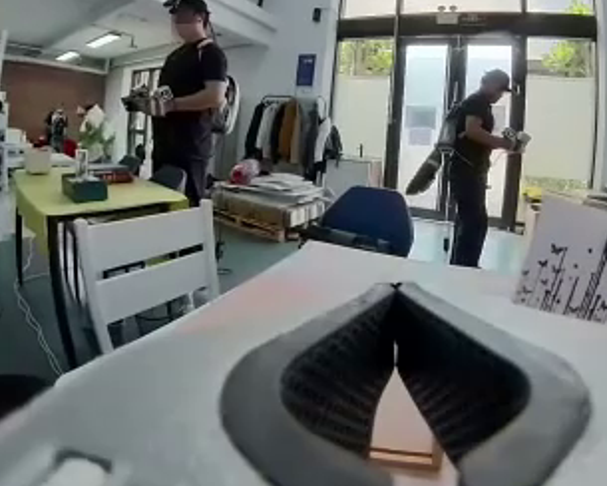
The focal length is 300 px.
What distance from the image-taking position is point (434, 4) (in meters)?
2.71

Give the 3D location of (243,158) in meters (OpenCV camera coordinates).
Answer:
(-0.857, -1.125, 4.173)

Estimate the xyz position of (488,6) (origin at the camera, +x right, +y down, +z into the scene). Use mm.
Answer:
(2114, -2757, 2345)

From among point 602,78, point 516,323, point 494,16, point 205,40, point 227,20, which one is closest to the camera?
point 516,323

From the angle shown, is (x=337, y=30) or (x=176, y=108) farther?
(x=337, y=30)

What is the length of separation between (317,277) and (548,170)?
343.5 cm

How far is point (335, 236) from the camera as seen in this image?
1345 millimetres

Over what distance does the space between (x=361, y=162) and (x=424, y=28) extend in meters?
1.93

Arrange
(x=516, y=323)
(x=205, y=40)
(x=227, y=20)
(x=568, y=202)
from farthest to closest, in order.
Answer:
(x=227, y=20) > (x=205, y=40) > (x=516, y=323) > (x=568, y=202)

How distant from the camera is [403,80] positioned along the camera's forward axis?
330.2 cm

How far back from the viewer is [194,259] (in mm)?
895

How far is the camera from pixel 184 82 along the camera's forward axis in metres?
1.49

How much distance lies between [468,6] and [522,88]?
1.29 m

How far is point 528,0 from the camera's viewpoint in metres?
2.04

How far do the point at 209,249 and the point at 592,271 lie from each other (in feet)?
2.98

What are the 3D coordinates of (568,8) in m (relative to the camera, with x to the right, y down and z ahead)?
(2.966, -2.550, 1.813)

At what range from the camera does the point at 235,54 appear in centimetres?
423.9

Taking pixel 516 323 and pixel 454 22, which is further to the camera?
pixel 454 22

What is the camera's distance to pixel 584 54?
6.382 ft

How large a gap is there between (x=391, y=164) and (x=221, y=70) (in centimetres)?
276.6

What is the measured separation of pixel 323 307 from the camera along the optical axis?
60.7 cm

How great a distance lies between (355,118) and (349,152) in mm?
482
